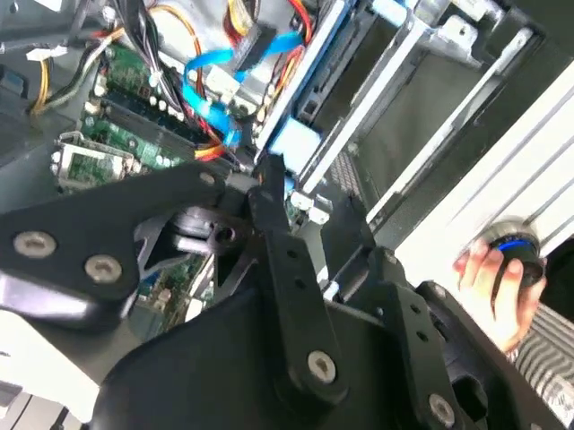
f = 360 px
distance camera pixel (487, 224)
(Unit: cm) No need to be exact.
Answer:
41 cm
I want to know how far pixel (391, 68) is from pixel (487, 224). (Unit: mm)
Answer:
306 mm
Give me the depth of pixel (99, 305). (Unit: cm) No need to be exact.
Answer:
6 cm
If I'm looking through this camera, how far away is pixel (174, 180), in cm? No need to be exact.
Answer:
10 cm
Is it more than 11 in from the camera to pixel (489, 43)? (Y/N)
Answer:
N
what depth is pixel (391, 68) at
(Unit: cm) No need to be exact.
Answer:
18 cm
